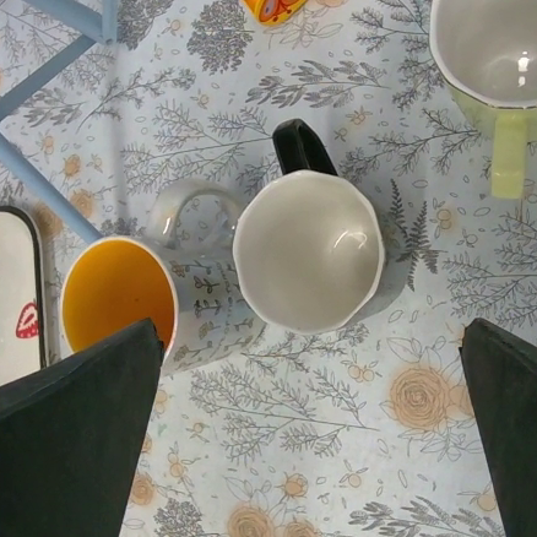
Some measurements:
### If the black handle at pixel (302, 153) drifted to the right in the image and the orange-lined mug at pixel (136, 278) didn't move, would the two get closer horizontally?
no

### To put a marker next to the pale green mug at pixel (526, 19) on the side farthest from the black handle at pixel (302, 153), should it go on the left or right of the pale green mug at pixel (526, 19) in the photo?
right

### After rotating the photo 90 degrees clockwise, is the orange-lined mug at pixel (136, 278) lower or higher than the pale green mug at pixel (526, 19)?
higher

